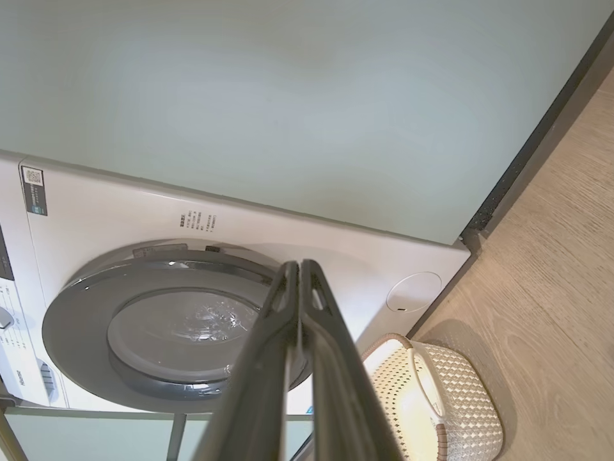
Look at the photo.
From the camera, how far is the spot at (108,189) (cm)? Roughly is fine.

Roughly 38 cm from the viewpoint.

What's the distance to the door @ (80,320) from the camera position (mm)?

Depth: 485 mm.

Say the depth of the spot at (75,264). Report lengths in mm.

It's about 434 mm away.

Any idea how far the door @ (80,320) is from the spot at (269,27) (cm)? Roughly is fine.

It's about 51 cm.

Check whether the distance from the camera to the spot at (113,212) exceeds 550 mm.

No.

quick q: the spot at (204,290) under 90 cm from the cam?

Yes.

